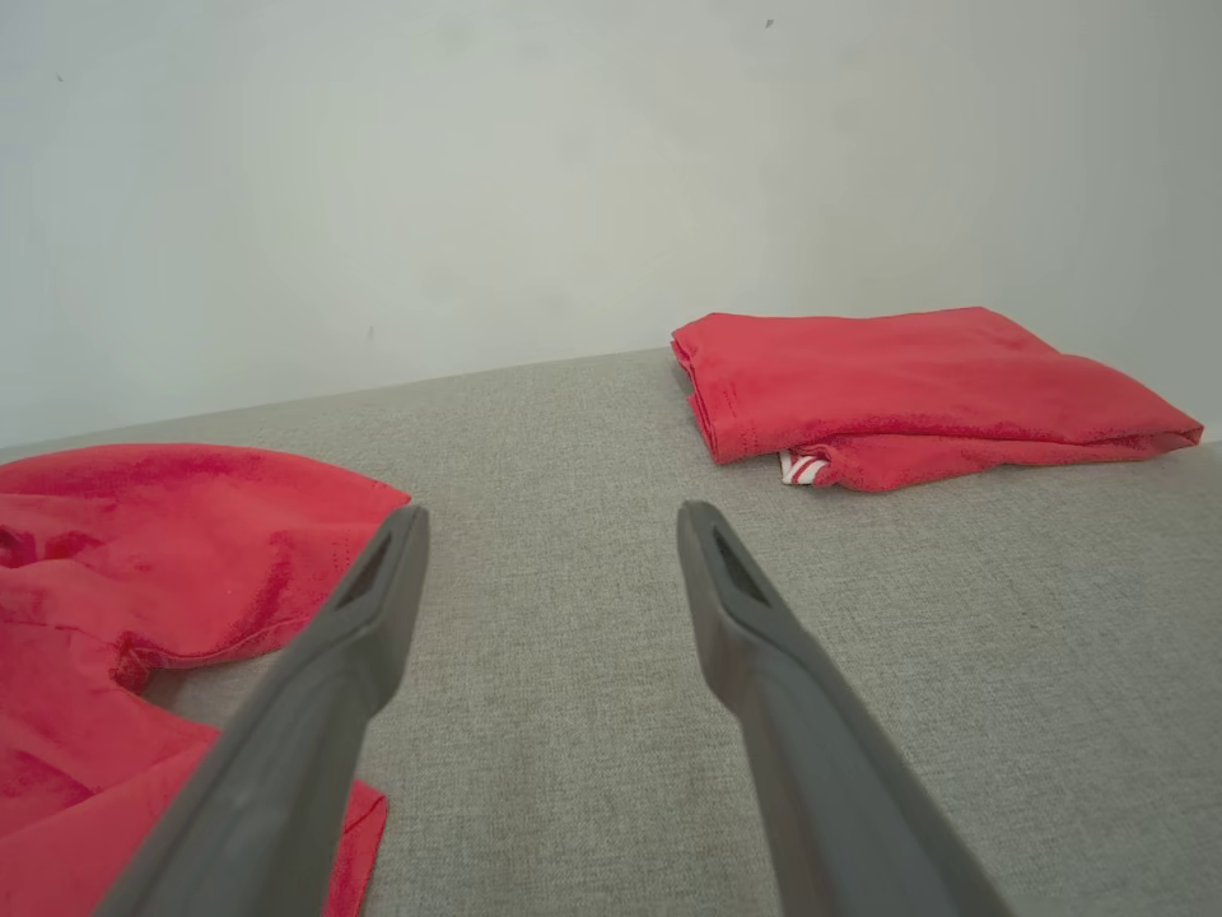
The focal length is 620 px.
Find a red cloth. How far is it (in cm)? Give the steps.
Location: (922, 396)
Edges: (691, 404), (1154, 394)
Size in pixels = √((1154 - 691)² + (404 - 394)²) = 463 px
True size ≈ 22.3 cm
Depth = focal length × true size / size in pixels = 620 × 22.3 / 463 = 29.9 cm
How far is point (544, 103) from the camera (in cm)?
51.5
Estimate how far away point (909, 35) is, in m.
0.502
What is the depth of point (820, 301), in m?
0.610
